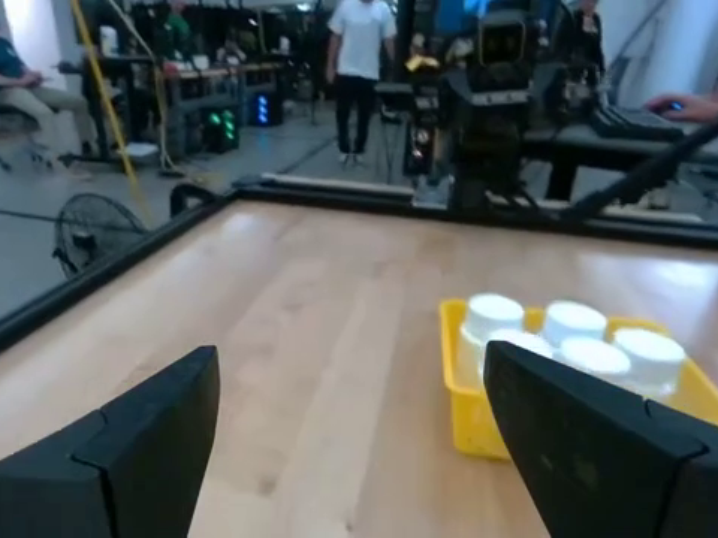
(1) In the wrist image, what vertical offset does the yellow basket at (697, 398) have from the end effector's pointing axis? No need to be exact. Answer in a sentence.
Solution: Move 11 cm down.
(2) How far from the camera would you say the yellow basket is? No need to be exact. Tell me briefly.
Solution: Roughly 27 cm from the viewpoint.
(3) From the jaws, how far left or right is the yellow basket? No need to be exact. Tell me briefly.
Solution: Just about 21 cm right.
